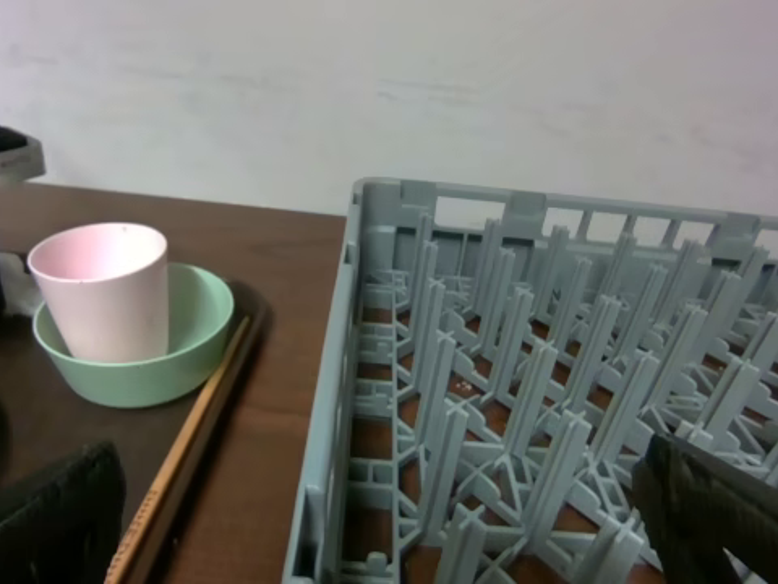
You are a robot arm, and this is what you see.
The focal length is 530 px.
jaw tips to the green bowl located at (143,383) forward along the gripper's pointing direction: 7.1 inches
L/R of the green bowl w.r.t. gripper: Left
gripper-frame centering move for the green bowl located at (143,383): Left by 5.3 inches, then down by 4.1 inches
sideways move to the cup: Left by 7.0 inches
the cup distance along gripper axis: 9.3 inches
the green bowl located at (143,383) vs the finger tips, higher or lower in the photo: Higher
